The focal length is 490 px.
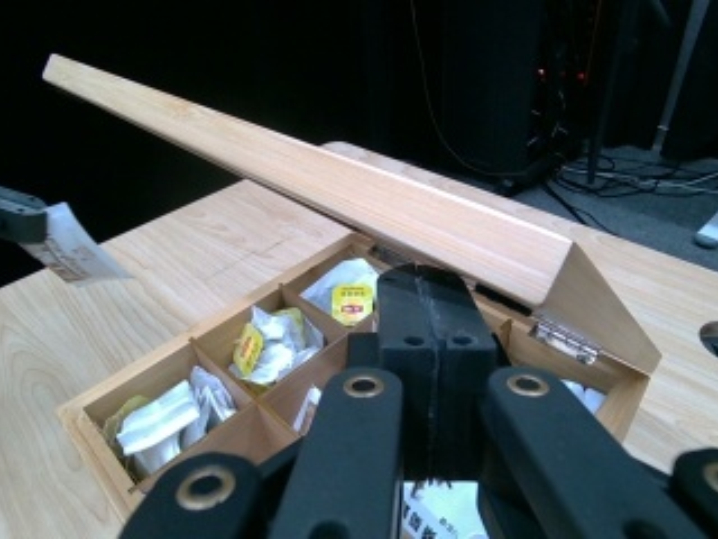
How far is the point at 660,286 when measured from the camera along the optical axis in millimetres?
412

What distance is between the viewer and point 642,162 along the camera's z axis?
1934mm

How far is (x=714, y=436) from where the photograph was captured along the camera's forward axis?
298 mm

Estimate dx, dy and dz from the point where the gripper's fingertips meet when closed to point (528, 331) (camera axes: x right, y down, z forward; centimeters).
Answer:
(8.7, 2.8, 17.1)

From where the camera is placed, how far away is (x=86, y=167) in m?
0.97

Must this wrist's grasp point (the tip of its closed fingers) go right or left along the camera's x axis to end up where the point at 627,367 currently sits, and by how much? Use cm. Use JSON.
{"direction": "right", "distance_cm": 12.7}

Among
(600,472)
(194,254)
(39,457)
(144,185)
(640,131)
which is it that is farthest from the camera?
(640,131)

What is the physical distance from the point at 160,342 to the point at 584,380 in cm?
32.7

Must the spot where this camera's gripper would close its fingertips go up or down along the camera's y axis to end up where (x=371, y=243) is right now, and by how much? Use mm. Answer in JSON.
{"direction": "up", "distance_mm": 28}

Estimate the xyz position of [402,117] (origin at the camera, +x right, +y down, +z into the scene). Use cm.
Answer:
(16.7, -57.4, 184.4)

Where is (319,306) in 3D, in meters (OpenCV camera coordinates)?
(-0.027, 0.026, 0.338)

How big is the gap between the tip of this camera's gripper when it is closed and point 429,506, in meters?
0.15

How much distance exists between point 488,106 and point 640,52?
74.0 cm

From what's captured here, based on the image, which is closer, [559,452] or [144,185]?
[559,452]

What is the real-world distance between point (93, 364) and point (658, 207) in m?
1.84

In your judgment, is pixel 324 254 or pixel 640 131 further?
pixel 640 131

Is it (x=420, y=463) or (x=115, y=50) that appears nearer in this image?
(x=420, y=463)

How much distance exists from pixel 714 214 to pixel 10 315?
6.392 ft

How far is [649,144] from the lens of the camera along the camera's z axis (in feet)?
6.65

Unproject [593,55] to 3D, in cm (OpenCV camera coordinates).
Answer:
(91.1, -83.3, 185.3)

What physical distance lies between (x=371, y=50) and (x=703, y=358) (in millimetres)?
1351

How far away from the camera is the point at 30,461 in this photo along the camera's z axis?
33.1cm

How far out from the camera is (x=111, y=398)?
0.28 metres

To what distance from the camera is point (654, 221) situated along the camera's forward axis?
1.62 metres

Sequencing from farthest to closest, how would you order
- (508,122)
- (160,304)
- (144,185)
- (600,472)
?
(508,122) → (144,185) → (160,304) → (600,472)

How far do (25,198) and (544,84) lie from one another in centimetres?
185.7

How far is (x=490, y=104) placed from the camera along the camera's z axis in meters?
1.68
